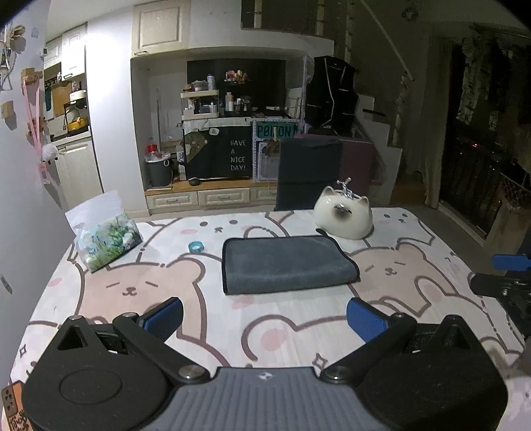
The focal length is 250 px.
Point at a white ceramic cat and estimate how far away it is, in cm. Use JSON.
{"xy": [343, 213], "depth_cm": 65.0}
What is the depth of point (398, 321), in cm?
8.8
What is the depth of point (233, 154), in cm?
214.1
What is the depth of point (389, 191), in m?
2.528
